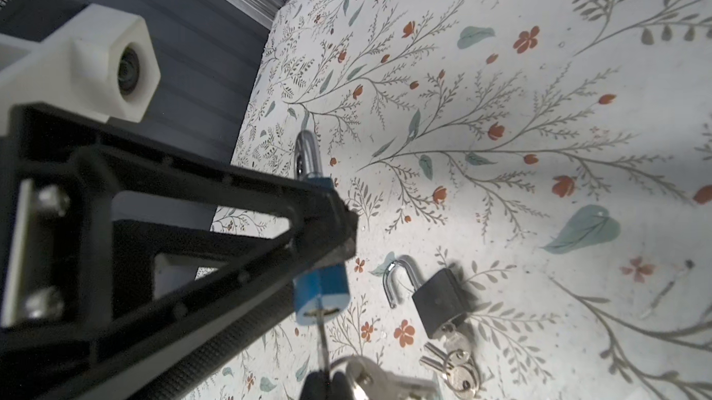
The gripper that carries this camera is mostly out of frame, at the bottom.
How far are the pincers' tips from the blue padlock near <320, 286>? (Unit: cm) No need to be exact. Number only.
3
